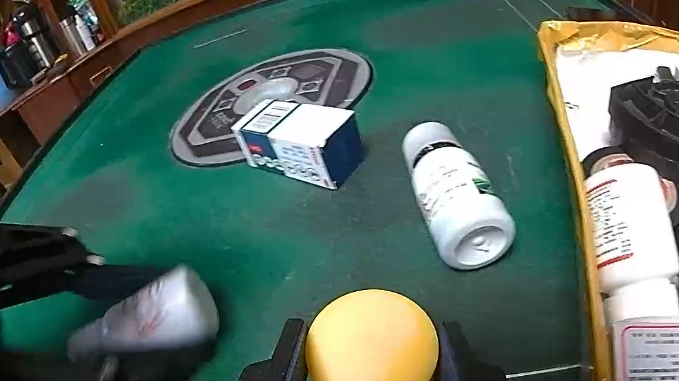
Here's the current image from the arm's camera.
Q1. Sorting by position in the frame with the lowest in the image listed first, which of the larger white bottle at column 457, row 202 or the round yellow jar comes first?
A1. The round yellow jar

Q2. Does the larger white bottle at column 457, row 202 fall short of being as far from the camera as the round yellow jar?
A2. No

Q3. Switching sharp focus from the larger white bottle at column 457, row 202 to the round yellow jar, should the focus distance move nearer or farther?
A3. Nearer

